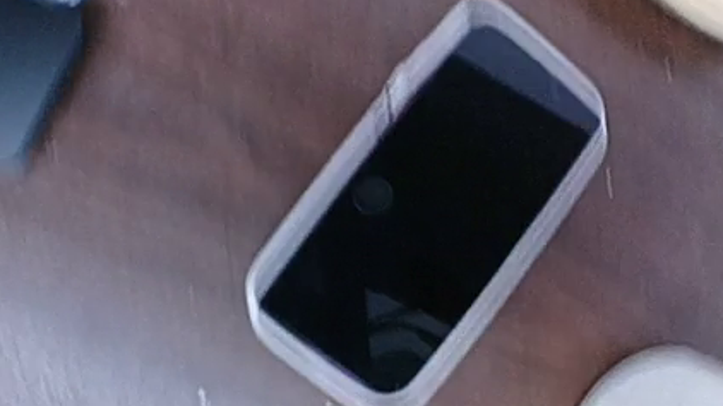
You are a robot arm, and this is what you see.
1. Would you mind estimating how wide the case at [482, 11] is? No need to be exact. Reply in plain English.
Around 8 cm, I'd say.
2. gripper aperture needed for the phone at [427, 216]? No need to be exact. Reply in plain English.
Looks like 8 cm.
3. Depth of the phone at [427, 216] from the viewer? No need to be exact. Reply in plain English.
I'd say 21 cm.
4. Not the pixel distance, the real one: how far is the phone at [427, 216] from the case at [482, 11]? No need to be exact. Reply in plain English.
It's about 9 cm.
